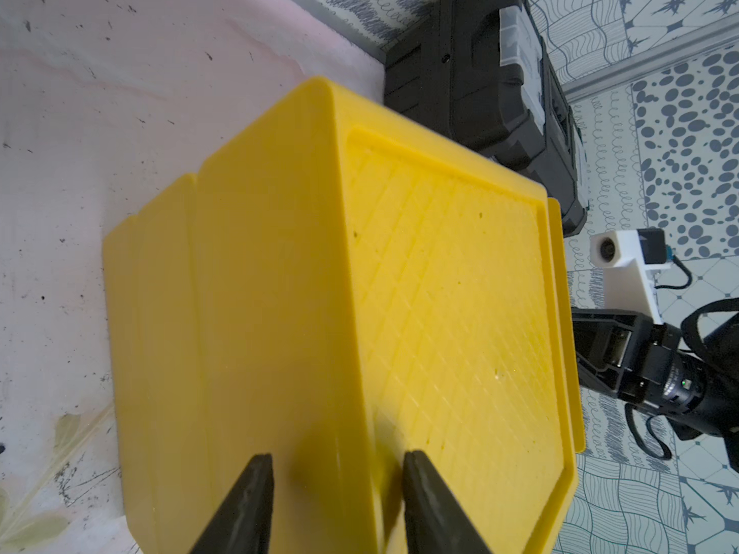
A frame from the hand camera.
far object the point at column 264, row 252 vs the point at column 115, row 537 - The point at column 115, row 537
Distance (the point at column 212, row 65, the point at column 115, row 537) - 13.6 inches
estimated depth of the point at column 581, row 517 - 28.7 inches
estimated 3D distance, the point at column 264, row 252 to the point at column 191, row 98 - 9.8 inches
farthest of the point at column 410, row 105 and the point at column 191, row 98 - The point at column 410, row 105
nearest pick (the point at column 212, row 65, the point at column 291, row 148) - The point at column 291, row 148
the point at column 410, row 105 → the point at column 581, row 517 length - 32.0 inches
